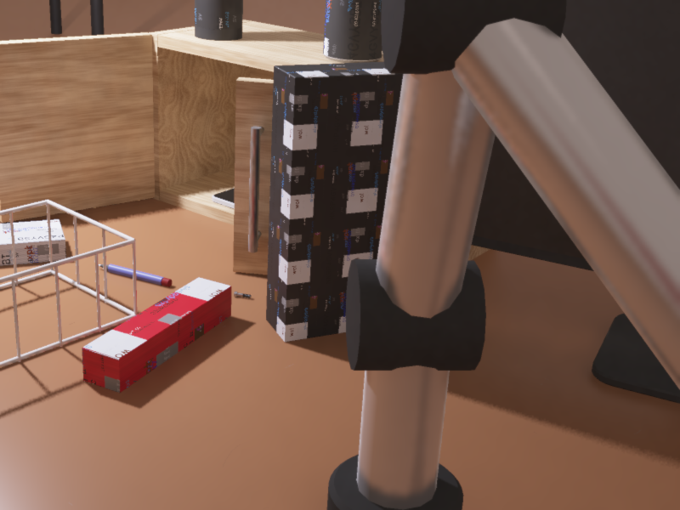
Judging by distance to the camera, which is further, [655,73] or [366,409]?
[655,73]

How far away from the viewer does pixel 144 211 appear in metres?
1.335

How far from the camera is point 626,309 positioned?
49.4 centimetres

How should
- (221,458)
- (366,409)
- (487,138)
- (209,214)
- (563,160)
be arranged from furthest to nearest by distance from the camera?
1. (209,214)
2. (221,458)
3. (366,409)
4. (487,138)
5. (563,160)

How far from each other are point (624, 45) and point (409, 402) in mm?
454

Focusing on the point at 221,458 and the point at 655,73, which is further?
the point at 655,73

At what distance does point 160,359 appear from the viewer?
938 mm

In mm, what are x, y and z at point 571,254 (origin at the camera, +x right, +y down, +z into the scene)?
(242, 0, 1010)

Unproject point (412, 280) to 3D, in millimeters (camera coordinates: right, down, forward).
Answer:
(46, 16, 614)

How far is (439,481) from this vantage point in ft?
2.399

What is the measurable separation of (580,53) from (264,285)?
0.439 metres

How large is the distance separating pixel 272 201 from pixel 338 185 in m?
0.075

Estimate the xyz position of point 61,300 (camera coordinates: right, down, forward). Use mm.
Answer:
(-306, 50, 1061)

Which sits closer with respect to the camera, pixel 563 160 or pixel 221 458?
pixel 563 160

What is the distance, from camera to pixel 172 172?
1.384 meters

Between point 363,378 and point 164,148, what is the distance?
1.856 ft

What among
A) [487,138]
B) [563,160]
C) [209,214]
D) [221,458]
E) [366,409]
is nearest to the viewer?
[563,160]

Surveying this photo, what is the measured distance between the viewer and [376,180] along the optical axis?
97.4 centimetres

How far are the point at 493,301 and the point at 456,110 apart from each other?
2.019 feet

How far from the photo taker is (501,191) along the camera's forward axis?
102.1 centimetres

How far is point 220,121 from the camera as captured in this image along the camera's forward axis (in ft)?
4.717

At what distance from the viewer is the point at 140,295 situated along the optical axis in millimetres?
1085

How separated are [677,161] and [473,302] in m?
0.398
